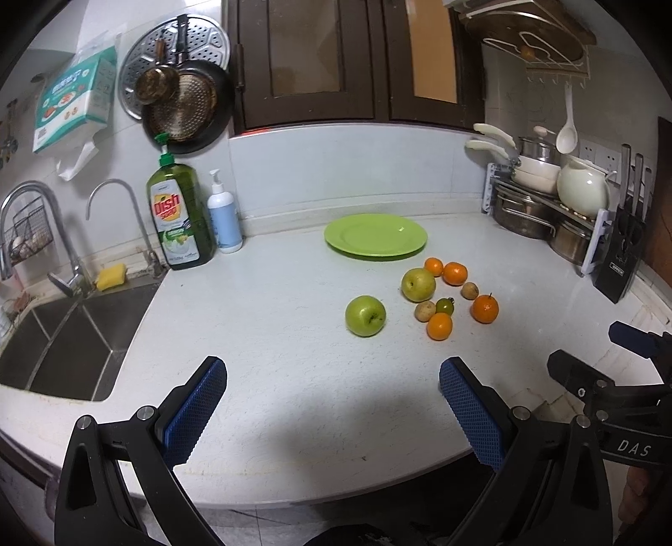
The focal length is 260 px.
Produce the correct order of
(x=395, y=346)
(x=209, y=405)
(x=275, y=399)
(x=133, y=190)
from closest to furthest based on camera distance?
(x=209, y=405)
(x=275, y=399)
(x=395, y=346)
(x=133, y=190)

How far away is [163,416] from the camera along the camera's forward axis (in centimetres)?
6.3

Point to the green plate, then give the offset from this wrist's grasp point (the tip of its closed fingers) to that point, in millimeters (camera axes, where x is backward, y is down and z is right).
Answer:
(375,235), offset (-436, -146, 97)

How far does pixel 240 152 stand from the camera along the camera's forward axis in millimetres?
512

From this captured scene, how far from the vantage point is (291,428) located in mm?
221

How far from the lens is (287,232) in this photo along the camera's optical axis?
618 mm

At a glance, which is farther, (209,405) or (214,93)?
(214,93)

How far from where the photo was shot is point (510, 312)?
0.33 m

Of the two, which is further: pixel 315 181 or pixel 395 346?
pixel 315 181

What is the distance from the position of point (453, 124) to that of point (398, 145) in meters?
0.25

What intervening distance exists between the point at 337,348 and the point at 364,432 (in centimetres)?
11.5

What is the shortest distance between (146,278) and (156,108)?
405 mm

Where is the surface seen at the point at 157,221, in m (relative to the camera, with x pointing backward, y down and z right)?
(-0.428, -0.131, -0.359)

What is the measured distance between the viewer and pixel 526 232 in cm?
56.1

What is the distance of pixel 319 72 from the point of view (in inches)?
19.58

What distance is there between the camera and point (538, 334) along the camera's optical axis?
28.6cm

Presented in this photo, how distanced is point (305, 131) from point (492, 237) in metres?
0.53

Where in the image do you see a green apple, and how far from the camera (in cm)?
(366, 315), 29.9 cm

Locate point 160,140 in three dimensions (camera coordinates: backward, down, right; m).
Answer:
(-0.369, -0.290, -0.345)

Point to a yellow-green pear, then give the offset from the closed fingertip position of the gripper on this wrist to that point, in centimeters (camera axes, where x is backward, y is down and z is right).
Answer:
[418,284], offset (-21.7, -3.6, 12.0)
